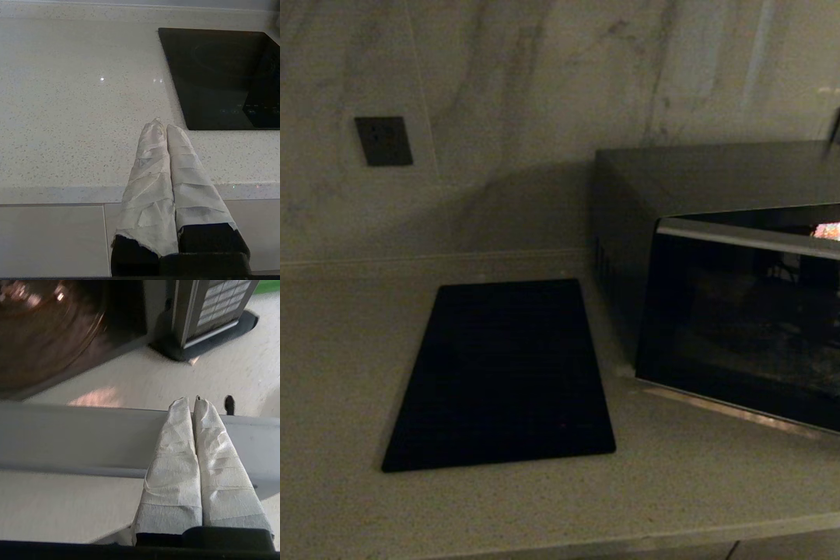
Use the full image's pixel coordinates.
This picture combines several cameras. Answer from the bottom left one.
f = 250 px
Depth reading at the button panel seen at (215, 306)? [centimeters] Tell me briefly.

Roughly 33.4 centimetres from the viewpoint.

Depth estimate for pixel (56, 510), please. [centimeters] Answer in a sentence.

It's about 39.9 centimetres away.

Could you estimate how far pixel (261, 401) is from the camera? [centimeters] Answer in a sentence.

Its depth is about 39.2 centimetres.

camera to pixel (201, 305) longer than camera to pixel (274, 382)?

no

How far from the button panel seen at (215, 306) is pixel (274, 382)? [centimeters] Tell me briefly.

~16.2 centimetres

How much is the distance from pixel (201, 390) to pixel (201, 305)? [centimeters] Tell me briefly.

Straight line: 13.4 centimetres.

Can you measure pixel (56, 510) to pixel (277, 506)? [centimeters] Tell me briefly.

Approximately 34.6 centimetres.

How far away does pixel (277, 506) sit from the point where this was shot? [centimeters] Tell me briefly.

Somewhere near 37.4 centimetres.

